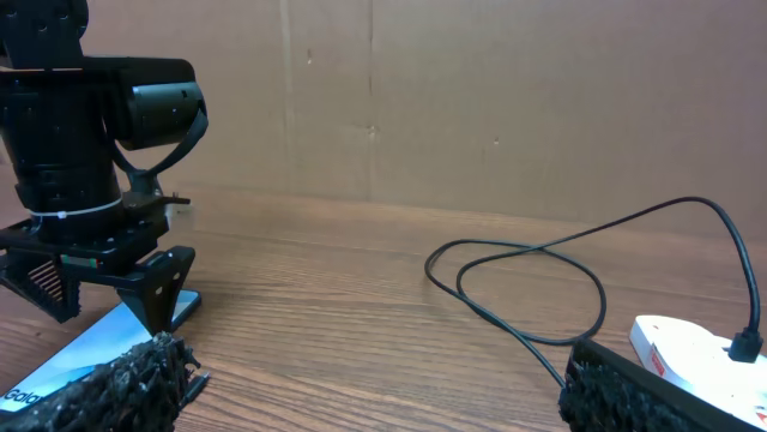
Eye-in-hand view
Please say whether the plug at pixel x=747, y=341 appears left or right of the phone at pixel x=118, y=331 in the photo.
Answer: Right
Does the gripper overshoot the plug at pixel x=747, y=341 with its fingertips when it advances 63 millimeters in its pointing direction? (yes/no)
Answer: No
